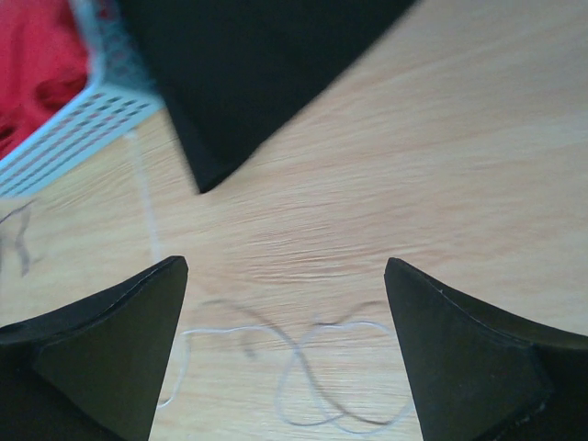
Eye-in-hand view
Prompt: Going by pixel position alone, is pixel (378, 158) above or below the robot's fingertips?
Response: above

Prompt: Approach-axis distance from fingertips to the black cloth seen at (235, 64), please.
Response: about 19.1 cm

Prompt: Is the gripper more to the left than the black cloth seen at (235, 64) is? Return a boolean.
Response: false

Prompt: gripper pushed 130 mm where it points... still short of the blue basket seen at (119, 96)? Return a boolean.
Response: true

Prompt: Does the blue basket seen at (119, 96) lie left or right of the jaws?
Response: left

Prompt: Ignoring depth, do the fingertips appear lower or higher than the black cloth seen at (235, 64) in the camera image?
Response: lower

